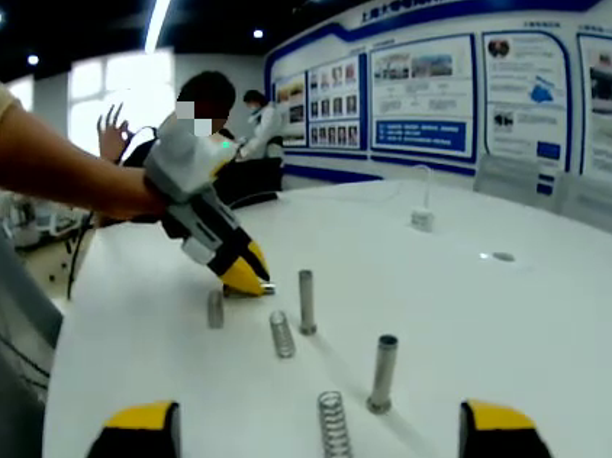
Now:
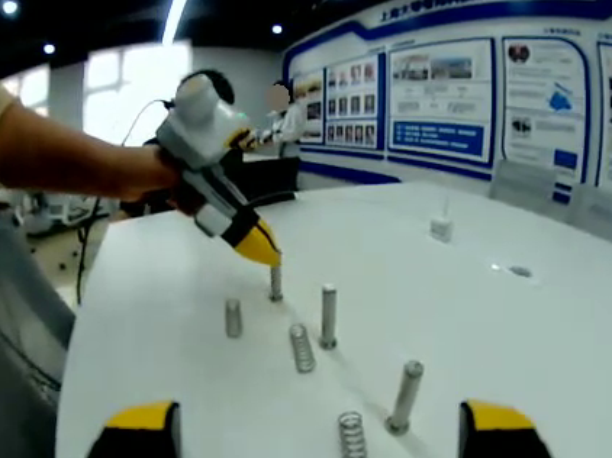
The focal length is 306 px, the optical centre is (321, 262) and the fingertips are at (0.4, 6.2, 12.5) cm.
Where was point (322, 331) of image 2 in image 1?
[302, 317]
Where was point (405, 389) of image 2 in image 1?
[382, 366]
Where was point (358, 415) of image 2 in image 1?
[338, 393]
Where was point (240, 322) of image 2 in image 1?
[222, 314]
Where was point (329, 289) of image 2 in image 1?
[305, 270]
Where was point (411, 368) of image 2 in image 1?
[385, 341]
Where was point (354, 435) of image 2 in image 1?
[334, 414]
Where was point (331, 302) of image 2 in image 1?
[309, 288]
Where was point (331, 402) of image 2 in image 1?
[311, 384]
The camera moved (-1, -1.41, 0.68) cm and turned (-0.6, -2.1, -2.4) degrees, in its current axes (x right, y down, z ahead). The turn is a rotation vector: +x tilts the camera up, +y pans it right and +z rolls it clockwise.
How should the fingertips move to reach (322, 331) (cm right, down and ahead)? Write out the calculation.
In image 1: (302, 317)
Lens distortion: small
Corrected for the turn = (302, 317) rotated by (0.6, 2.1, 2.4) degrees = (311, 313)
Disparity in y = 313 - 331 = -18 px
Pixels from centre = 313 - 262 = 51 px
Depth = (focal length · move down - pixels from centre · move ahead) / disparity = (306 · (-1.41) - 51 · 0.68) / (-18) = (-431.46 - 34.68) / (-18) = -466.14 / (-18) = 25.9 cm
Right of the camera = (x - centre x) · depth / focal length = (322 - 321) · 25.9 / 306 = 0.1 cm
Down from the camera = (y - centre y) · depth / focal length = (331 - 262) · 25.9 / 306 = 5.8 cm
From the fingertips = (right, down, depth) - fingertips = (0.1, 5.8, 25.9) - (0.4, 6.2, 12.5) = (-0.3, -0.4, 13.4) cm
Would the fingertips close on that exact spot? no
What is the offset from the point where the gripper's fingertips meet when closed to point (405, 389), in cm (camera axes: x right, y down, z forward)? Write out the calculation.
In image 1: (382, 366)
Lens distortion: too large to triangulate
Depth by eye ≈ 16.2 cm
Right of the camera ≈ 4.9 cm
Down from the camera ≈ 7.4 cm
From the fingertips = (right, down, depth) - fingertips = (4.9, 7.4, 16.2) - (0.4, 6.2, 12.5) = (4.5, 1.2, 3.7) cm
Would the fingertips close on that exact spot? no
